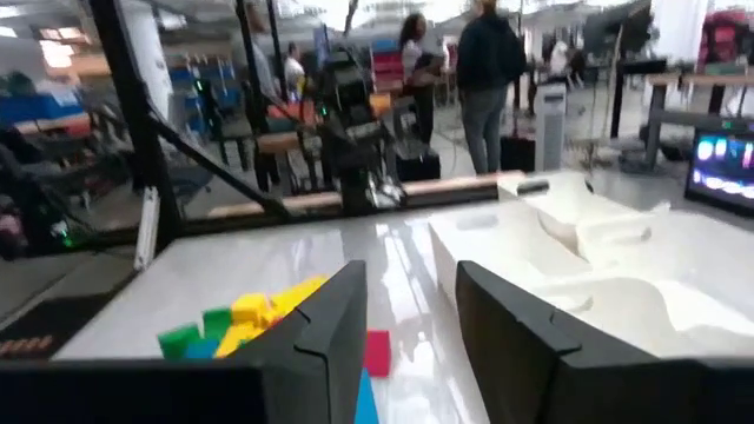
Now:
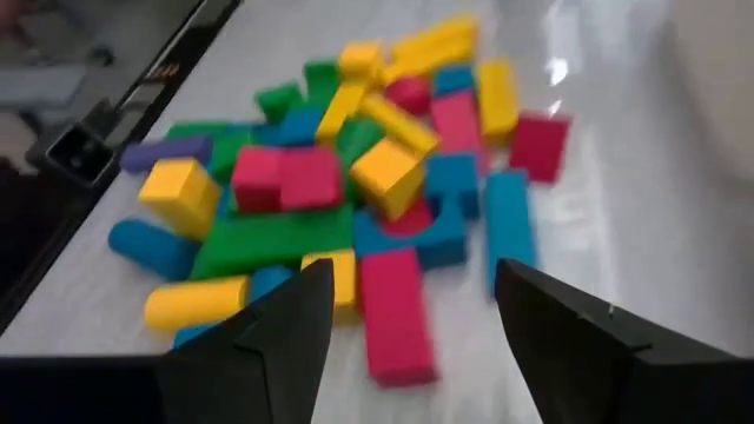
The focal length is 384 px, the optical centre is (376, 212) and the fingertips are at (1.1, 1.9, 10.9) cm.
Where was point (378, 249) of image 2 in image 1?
out of view
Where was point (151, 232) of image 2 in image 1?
out of view
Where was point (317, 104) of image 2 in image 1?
[213, 338]
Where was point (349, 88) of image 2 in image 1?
[238, 327]
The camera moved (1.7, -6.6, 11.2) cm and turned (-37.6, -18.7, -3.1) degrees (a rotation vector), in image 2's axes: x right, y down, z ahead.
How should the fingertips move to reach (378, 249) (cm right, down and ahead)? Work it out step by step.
In image 1: out of view, so can't triangulate
Estimated depth ~ 20.6 cm
Right of the camera = (x - centre x) * depth / focal length = (378 - 376) * 20.6 / 384 = 0.1 cm
Down from the camera = (y - centre y) * depth / focal length = (249 - 212) * 20.6 / 384 = 2.0 cm
From the fingertips = (right, down, depth) - fingertips = (0.1, 2.0, 20.6) - (1.1, 1.9, 10.9) = (-1.0, 0.1, 9.7) cm
Between the fingers? no
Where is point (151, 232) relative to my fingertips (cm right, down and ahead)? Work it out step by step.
In image 1: out of view, so can't triangulate
Estimated depth ~ 25.6 cm
Right of the camera ~ -15.2 cm
Down from the camera ~ 1.4 cm
From the fingertips = (right, down, depth) - fingertips = (-15.2, 1.4, 25.6) - (1.1, 1.9, 10.9) = (-16.3, -0.5, 14.7) cm
Between the fingers? no
